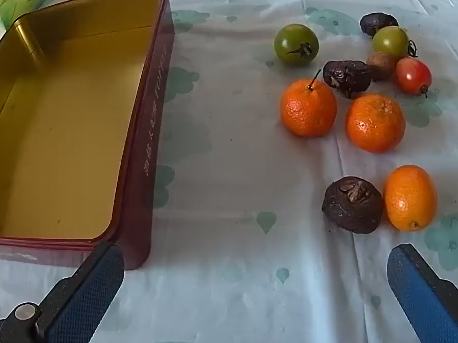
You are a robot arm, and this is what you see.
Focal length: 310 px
If one person said the green tomato at (297,44) is left of the red tomato at (412,74) and another said the red tomato at (412,74) is left of the green tomato at (297,44), which claim would be wrong, the second claim or the first claim? The second claim
If the camera were centred on the green tomato at (297,44) and should pan to centre the red tomato at (412,74), which pan direction would be an error, left or right? Left
Would the dark brown wrinkled round fruit at (353,202) get closer to the centre if the camera's view shifted right? Yes
